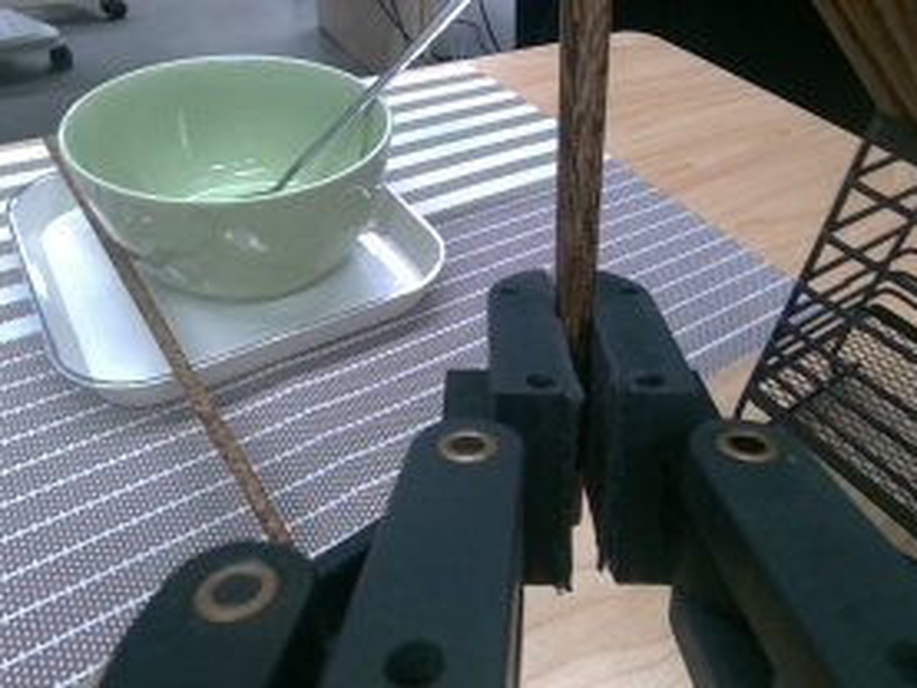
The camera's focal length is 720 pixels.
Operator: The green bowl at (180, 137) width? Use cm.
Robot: ~10.0 cm.
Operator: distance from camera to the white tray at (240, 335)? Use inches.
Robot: ~10.9 in.
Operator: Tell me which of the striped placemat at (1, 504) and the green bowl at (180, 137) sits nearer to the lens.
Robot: The striped placemat.
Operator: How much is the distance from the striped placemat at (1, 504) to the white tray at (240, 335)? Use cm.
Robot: ~9.3 cm.
